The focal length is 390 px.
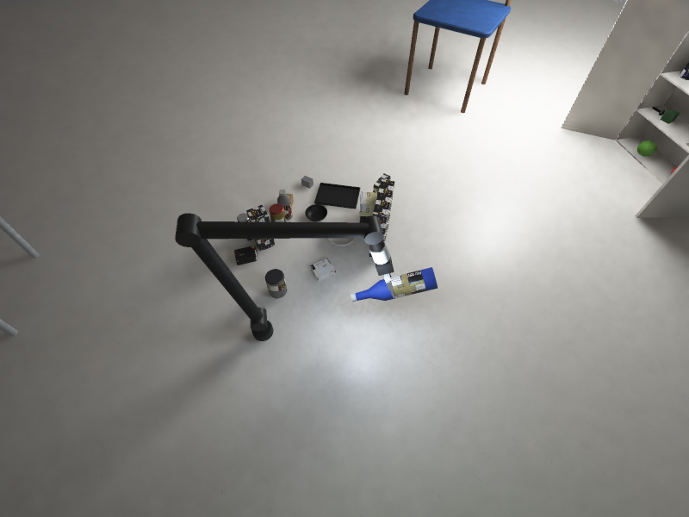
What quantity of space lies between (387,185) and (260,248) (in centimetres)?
61.3

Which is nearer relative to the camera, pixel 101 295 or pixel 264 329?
pixel 264 329

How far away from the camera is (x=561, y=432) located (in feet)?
4.17

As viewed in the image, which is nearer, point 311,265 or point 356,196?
point 311,265

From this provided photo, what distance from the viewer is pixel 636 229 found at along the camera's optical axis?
5.906 ft

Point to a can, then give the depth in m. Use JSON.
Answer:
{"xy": [276, 283], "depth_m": 1.485}

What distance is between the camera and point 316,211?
185.3 cm

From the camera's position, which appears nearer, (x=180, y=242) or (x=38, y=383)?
(x=180, y=242)

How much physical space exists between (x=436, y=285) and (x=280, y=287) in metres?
0.59

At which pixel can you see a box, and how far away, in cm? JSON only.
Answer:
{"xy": [322, 270], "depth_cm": 162.3}

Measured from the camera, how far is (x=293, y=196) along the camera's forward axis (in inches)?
75.73

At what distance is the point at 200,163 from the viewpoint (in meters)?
2.07

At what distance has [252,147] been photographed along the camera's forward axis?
7.051ft

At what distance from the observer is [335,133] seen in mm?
2232

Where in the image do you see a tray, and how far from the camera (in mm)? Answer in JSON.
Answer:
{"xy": [338, 196], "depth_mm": 1920}

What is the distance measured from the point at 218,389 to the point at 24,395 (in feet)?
2.17

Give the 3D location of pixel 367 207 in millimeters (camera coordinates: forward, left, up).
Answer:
(1637, -96, 216)

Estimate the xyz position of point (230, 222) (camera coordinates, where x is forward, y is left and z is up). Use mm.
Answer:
(1008, 297, 93)

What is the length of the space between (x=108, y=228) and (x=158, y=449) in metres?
1.05

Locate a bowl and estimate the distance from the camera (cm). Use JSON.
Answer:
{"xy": [316, 213], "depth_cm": 184.9}

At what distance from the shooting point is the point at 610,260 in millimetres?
1692
